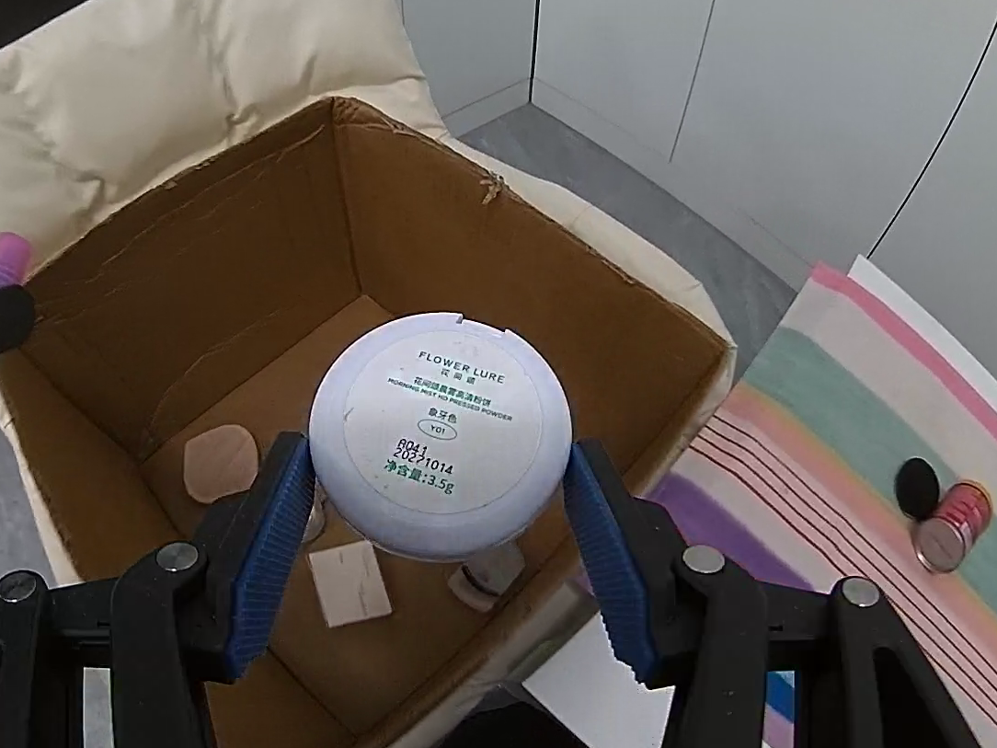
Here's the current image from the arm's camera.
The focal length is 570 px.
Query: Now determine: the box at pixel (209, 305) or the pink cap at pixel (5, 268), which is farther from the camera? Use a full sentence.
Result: Of the box at pixel (209, 305) and the pink cap at pixel (5, 268), the more distant from the viewpoint is the box.
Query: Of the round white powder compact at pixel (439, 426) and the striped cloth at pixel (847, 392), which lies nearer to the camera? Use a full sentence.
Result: The nearer to the camera, of the round white powder compact at pixel (439, 426) and the striped cloth at pixel (847, 392), is the round white powder compact.
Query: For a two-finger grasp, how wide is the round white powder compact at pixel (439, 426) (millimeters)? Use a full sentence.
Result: The round white powder compact at pixel (439, 426) has a width of 54 millimeters.
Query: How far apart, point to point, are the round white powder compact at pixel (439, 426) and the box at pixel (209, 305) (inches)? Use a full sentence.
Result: The distance of the round white powder compact at pixel (439, 426) from the box at pixel (209, 305) is about 13.2 inches.
